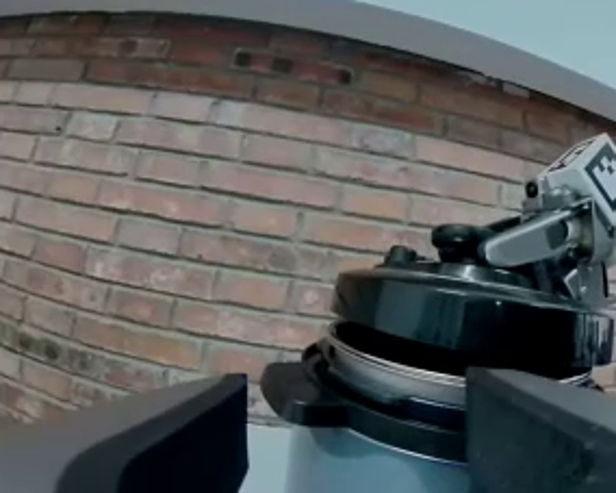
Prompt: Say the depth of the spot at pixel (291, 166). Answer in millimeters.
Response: 544

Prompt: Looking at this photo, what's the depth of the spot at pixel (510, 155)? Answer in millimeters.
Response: 554

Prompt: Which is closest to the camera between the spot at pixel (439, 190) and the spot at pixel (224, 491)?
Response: spot at pixel (224, 491)

